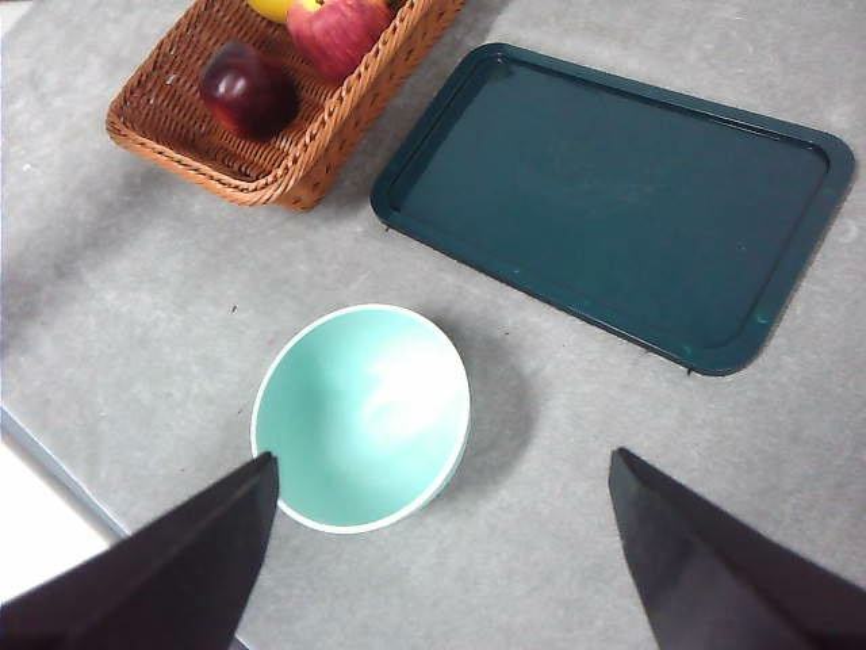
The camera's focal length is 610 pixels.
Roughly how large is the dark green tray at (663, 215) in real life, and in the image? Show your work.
True size ≈ 26.8 cm
Opposite edges: (434, 101), (800, 270)
Size in pixels = √((800 - 434)² + (270 - 101)²) = 403 px
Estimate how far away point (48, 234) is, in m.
0.516
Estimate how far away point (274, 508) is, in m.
0.120
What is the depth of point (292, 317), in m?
0.417
